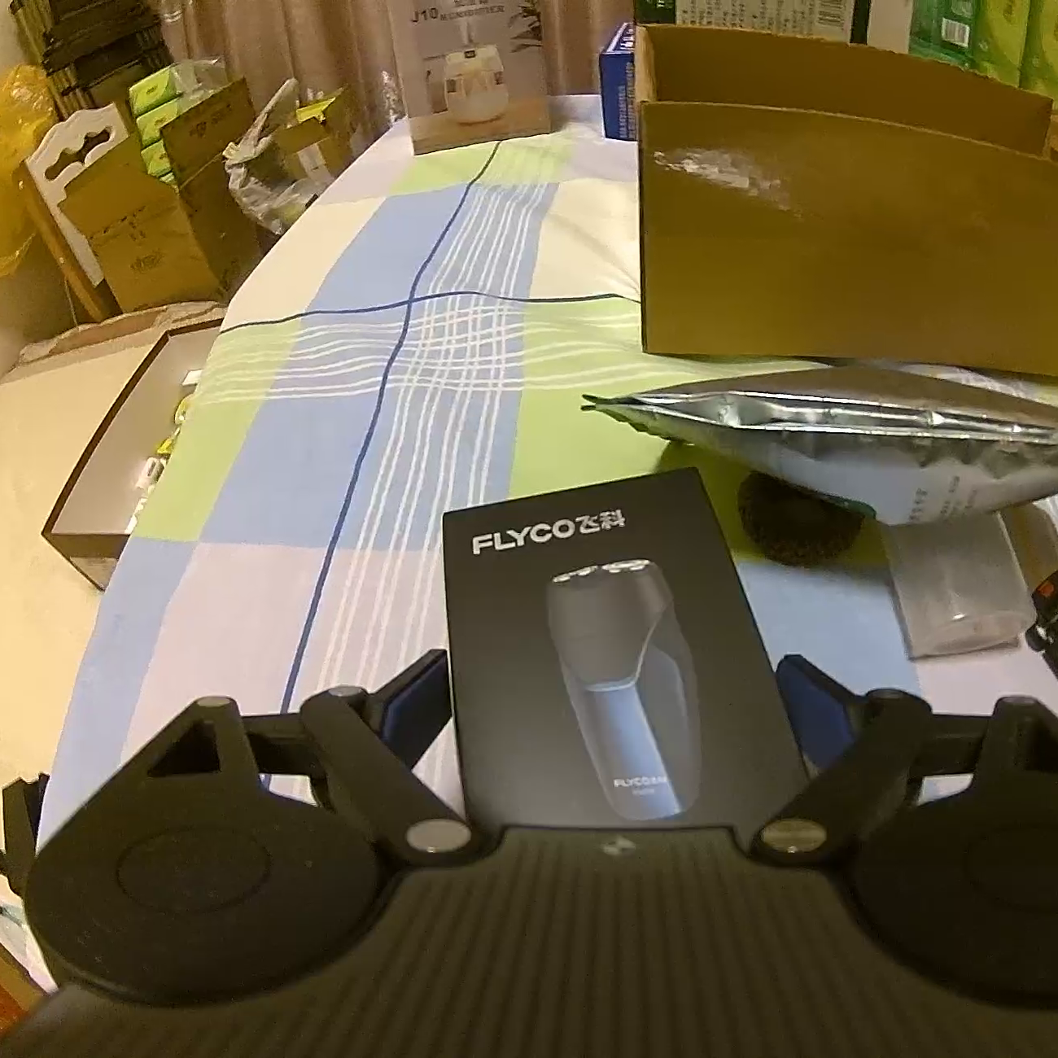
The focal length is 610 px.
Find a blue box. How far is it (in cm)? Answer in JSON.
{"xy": [618, 56], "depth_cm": 40.6}
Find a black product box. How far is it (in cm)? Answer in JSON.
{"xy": [614, 681], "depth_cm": 13.5}
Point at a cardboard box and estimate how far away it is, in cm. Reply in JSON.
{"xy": [836, 200], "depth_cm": 20.9}
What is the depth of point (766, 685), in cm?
13.3
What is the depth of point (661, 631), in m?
0.14
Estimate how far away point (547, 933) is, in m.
0.05
